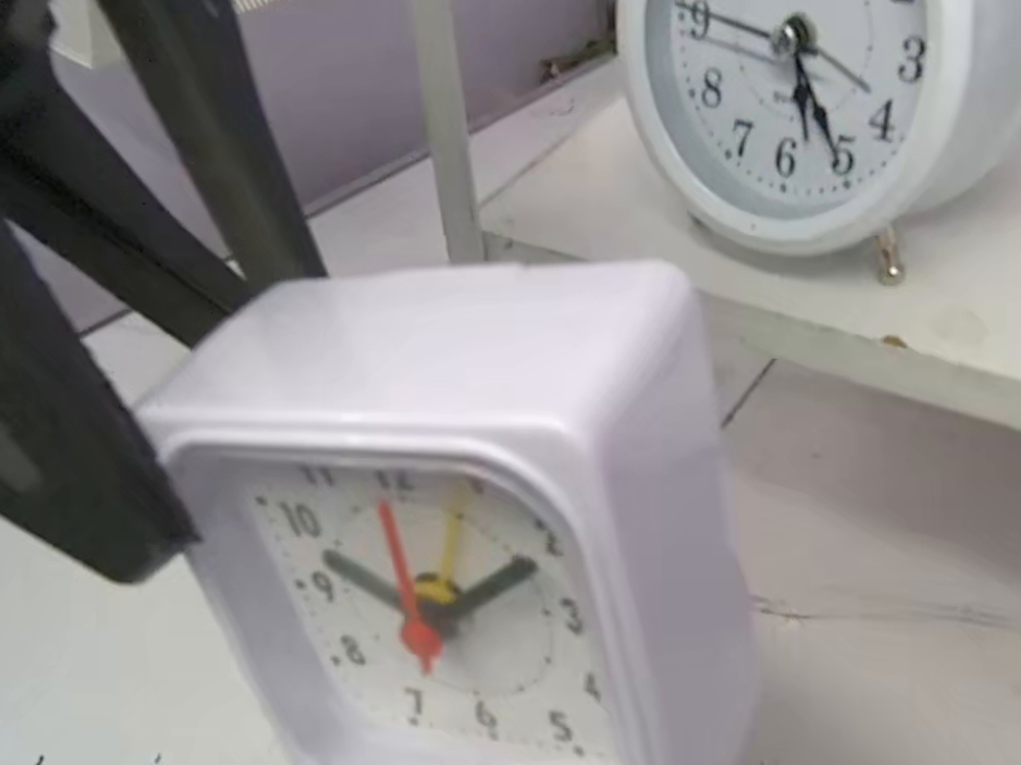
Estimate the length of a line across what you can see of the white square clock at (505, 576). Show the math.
True size ≈ 6.4 cm
Opposite edges: (221, 625), (730, 539)
Size in the image = √((730 - 221)² + (625 - 539)²) = 516 px
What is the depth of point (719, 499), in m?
0.114
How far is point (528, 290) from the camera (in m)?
0.108
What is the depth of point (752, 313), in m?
0.233
